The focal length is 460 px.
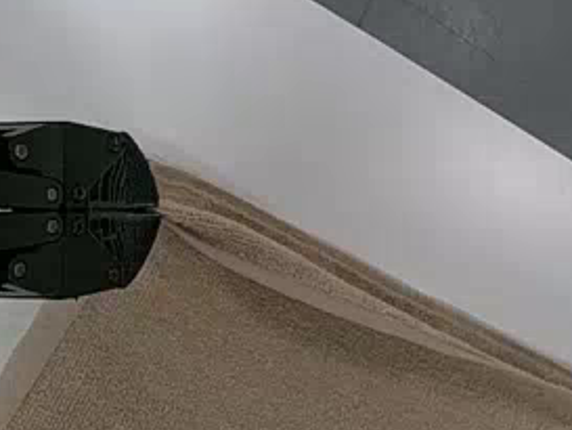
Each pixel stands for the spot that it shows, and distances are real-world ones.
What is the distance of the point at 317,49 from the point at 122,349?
21.6 centimetres

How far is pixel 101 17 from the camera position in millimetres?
268

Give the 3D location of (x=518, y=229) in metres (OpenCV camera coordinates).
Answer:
(0.170, 0.011, 0.321)

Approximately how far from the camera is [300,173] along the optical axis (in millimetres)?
286

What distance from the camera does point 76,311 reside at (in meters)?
0.237

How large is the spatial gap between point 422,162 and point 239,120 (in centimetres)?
12.7

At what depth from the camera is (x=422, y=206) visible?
0.304m

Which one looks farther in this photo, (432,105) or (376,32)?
(376,32)

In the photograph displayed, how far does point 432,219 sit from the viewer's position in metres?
0.305

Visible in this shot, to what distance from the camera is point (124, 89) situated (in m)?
0.266

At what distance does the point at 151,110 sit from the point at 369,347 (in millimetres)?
191

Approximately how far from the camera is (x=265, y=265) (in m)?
0.259

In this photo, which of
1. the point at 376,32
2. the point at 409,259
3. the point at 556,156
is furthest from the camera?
the point at 376,32

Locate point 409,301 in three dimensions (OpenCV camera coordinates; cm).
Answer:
(8.1, 5.6, 29.1)

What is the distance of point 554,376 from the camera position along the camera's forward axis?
30.9 cm

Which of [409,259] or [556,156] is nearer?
[409,259]

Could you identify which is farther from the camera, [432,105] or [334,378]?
[432,105]

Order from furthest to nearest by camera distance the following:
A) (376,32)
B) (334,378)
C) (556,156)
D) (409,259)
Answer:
(376,32) → (556,156) → (409,259) → (334,378)

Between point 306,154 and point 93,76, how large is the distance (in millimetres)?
132

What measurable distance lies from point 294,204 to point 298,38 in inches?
4.33

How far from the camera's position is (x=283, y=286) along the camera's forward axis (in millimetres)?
260

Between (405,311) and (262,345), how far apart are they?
3.76 inches

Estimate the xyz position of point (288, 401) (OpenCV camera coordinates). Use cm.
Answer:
(0.2, 10.5, 25.5)
